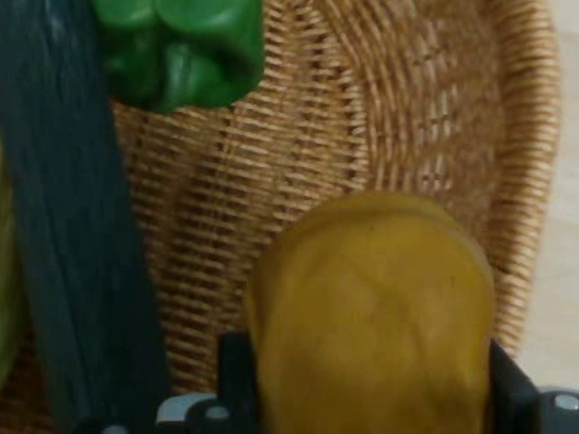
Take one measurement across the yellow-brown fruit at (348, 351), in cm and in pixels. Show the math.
Real size ≈ 4.4 cm
Opposite edges: (254, 351), (489, 351)
Size in the image = 489 - 254 = 235 px
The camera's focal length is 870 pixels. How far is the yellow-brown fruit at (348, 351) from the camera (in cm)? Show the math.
Depth = focal length · real size / size in the image = 870 · 4.4 / 235 = 16.3 cm
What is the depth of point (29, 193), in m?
0.254
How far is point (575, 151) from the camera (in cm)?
33.4
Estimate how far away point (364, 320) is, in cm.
16.3
